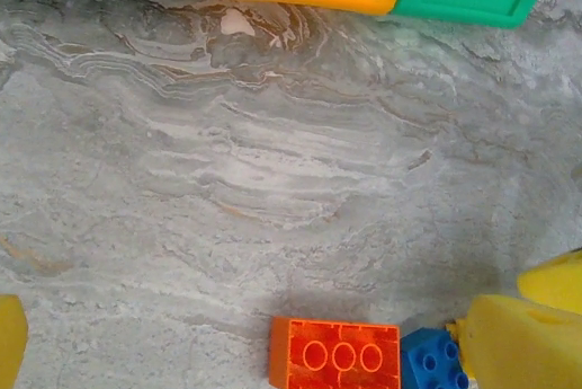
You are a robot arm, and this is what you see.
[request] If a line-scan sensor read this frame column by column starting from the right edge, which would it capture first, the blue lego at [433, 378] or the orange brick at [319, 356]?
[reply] The blue lego.
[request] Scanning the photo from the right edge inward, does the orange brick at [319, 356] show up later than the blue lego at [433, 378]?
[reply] Yes.
